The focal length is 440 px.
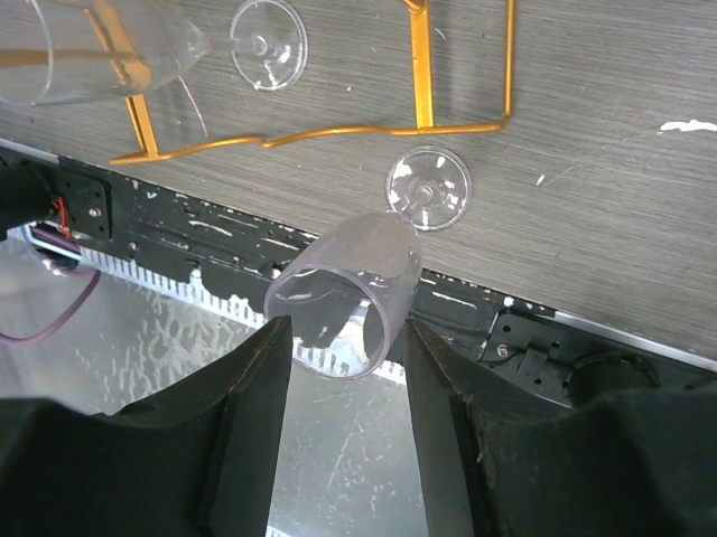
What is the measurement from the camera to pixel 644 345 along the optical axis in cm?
34.2

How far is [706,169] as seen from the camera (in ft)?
0.925

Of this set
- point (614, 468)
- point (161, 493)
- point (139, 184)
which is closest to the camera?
point (614, 468)

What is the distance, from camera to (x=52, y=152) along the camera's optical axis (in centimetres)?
47.3

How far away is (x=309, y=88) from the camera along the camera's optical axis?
349 millimetres

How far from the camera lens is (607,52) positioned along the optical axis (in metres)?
0.274

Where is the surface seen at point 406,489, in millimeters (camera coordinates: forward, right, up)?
(498, 61, -246)

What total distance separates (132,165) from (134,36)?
259 mm

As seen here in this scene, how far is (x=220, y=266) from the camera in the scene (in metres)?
0.454

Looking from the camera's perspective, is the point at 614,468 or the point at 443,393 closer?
the point at 614,468

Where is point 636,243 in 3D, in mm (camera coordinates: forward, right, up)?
(314, 205, 22)

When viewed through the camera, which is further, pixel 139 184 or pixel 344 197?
pixel 139 184

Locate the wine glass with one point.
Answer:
(347, 280)

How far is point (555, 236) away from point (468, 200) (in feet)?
0.229

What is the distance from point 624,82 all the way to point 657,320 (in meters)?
0.176

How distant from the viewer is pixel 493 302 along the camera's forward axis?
37.1cm

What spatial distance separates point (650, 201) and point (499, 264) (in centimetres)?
11.1

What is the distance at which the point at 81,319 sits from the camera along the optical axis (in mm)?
580
